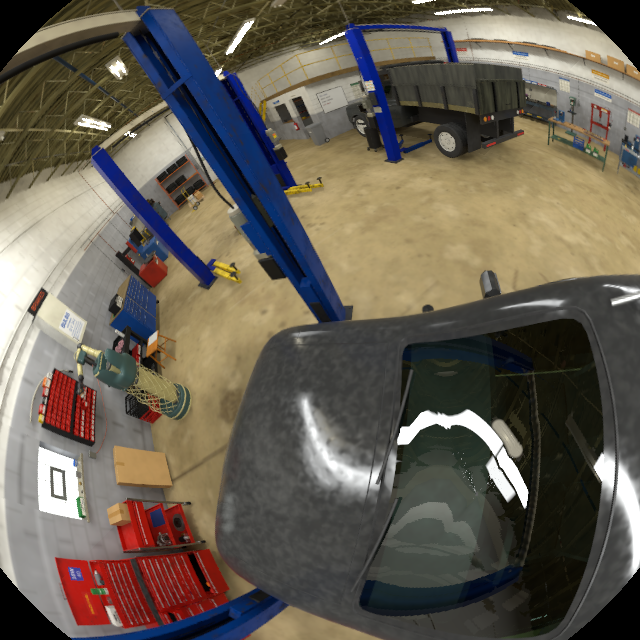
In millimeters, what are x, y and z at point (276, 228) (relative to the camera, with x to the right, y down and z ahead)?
(-356, -750, 1882)

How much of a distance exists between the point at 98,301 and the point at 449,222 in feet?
21.856

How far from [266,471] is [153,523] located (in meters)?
2.398

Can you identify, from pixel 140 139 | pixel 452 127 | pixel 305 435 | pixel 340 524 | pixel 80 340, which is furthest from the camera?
pixel 140 139

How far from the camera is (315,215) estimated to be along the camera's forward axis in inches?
177.30

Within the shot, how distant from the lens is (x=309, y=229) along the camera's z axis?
4.291 metres

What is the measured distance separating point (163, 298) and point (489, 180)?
7.777 metres

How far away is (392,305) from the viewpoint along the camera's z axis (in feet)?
9.178

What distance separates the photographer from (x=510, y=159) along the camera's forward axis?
3559 millimetres

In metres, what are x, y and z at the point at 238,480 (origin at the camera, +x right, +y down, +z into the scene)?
(-0.516, 1.015, 1.252)

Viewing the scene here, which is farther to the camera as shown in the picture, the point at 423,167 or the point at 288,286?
the point at 423,167

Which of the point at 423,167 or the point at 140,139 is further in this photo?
the point at 140,139

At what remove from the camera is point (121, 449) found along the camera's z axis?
2182 mm

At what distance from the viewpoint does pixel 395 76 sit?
3370mm

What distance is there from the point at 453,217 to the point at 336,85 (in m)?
7.844

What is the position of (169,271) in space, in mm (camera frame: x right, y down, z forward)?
(-4330, -1395, 6005)

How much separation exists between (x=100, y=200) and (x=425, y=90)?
32.546ft

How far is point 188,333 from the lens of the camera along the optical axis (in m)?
4.013

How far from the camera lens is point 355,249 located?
3.546 meters

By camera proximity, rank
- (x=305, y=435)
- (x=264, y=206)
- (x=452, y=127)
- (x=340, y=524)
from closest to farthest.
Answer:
(x=340, y=524), (x=305, y=435), (x=264, y=206), (x=452, y=127)

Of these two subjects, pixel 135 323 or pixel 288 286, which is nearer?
pixel 288 286

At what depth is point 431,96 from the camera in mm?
3177

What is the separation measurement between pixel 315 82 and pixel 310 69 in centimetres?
598.4
